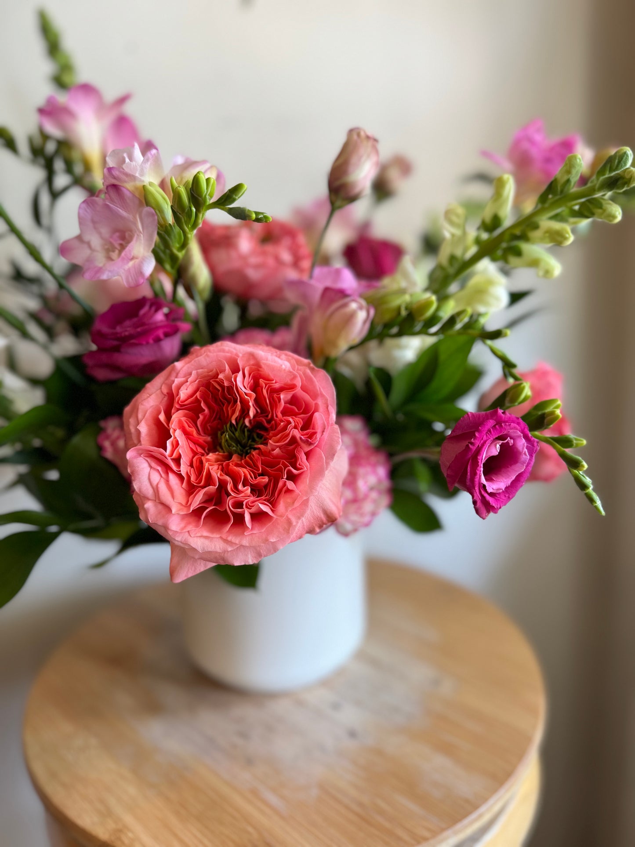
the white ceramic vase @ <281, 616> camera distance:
55.6 centimetres
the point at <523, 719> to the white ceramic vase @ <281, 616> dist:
15.2 centimetres
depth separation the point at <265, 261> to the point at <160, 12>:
15.5 centimetres
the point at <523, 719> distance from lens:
56.4 centimetres
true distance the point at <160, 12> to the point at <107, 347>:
32.1 centimetres
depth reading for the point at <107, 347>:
46.0 centimetres
